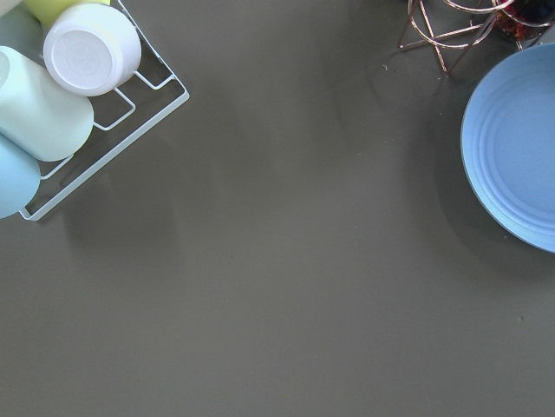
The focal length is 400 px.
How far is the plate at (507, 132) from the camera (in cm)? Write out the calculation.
Actual size ≈ 18.3 cm
Opposite edges: (508, 56), (508, 230)
Apparent size = 230 - 56 = 174 px
Distance from the camera = focal length × actual size / apparent size = 400 × 18.3 / 174 = 42.1 cm
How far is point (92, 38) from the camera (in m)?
0.307
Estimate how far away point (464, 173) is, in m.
0.438
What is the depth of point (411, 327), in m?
0.419
